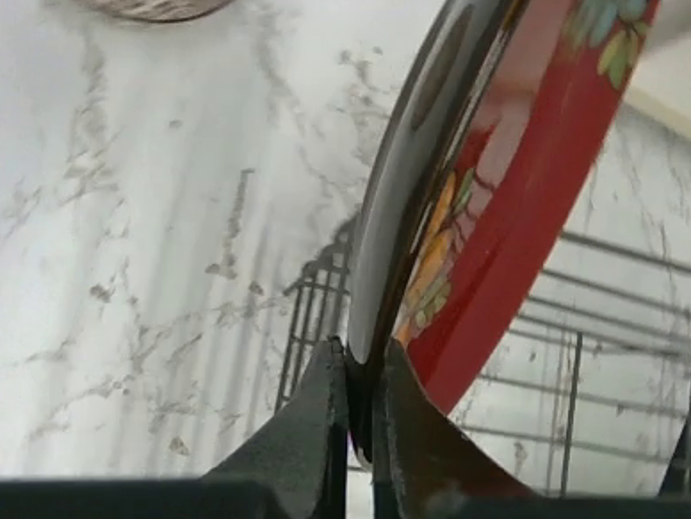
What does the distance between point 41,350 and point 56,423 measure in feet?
0.114

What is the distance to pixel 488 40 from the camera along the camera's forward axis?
10.5 cm

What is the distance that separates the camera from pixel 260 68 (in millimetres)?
399

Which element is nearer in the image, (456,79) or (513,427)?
(456,79)

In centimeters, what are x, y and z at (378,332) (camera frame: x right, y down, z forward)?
(0.6, 1.2, 11.9)

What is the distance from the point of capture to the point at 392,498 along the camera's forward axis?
70mm

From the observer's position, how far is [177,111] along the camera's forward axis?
37.4 centimetres

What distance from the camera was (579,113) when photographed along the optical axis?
18.2 centimetres

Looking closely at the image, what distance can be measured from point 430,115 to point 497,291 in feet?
0.328

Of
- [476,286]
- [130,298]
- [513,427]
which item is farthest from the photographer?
[513,427]

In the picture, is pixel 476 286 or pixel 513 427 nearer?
pixel 476 286

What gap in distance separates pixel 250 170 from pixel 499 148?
9.69 inches

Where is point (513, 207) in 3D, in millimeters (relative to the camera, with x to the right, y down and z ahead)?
(44, -13, 181)

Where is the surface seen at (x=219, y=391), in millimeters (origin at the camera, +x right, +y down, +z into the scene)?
(-65, 68, 363)

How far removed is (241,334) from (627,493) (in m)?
0.294

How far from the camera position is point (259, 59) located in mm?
399

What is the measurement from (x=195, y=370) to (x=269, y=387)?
1.62 inches

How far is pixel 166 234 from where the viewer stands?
363mm

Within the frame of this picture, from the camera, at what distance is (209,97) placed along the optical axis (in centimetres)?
38.3

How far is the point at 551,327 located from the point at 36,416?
0.312 m

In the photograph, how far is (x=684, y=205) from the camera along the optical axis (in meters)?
0.536

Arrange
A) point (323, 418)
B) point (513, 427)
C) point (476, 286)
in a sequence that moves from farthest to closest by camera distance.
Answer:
point (513, 427) → point (476, 286) → point (323, 418)
